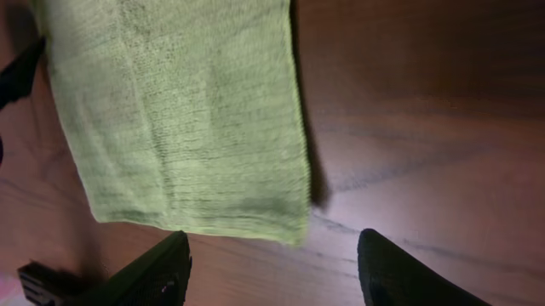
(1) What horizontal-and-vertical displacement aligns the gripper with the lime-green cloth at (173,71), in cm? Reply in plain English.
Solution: 8.0 cm left and 3.7 cm up, then it's aligned.
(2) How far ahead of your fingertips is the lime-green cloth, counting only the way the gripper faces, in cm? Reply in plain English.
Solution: 16.0 cm or so.
